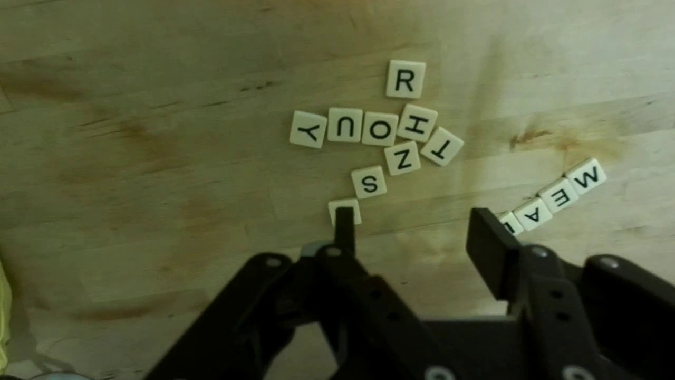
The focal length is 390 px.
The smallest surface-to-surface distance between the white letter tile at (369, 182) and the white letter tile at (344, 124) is 19 mm.
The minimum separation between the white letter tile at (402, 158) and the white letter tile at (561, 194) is 81 mm.
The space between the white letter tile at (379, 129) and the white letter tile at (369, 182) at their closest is 15 mm.
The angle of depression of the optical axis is 61°.
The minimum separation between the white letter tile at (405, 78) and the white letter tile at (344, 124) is 16 mm.
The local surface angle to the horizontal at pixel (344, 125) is 2°.
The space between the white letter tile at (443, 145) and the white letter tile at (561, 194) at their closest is 64 mm.
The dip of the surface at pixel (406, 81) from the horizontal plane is 1°.
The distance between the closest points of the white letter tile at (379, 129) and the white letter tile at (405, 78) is 10 mm.
